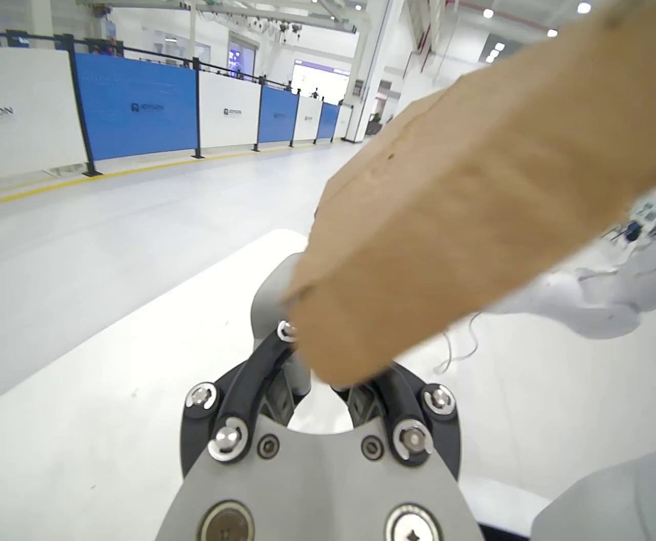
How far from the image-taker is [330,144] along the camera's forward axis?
6.026 metres

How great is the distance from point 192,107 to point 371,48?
480.6cm

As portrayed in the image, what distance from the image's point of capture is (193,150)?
129.76 inches

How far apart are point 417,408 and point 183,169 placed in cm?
348.6

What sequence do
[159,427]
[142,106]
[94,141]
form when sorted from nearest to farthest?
[159,427], [94,141], [142,106]

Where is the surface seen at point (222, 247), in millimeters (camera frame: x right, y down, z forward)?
(-717, -215, 1814)

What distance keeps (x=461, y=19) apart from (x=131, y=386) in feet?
29.260

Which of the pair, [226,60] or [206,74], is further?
[226,60]

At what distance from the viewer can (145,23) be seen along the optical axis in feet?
11.298

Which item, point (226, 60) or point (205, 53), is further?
point (226, 60)

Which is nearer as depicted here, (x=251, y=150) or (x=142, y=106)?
(x=142, y=106)

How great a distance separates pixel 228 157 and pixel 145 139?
4.171ft

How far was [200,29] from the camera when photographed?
4.191m

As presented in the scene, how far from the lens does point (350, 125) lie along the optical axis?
6.393 metres

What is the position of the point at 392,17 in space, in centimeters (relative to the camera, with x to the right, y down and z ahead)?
(155.0, -550.6, 480.7)

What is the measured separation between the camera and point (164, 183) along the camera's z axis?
2.417 metres

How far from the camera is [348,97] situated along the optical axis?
6020 millimetres

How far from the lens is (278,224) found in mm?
2307

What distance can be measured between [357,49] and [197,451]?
24.836 feet

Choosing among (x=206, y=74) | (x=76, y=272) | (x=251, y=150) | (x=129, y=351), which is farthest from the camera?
(x=251, y=150)

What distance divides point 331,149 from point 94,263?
5.442 m

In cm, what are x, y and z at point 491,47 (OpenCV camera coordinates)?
(415.3, -550.9, 535.8)

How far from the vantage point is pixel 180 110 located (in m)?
2.691
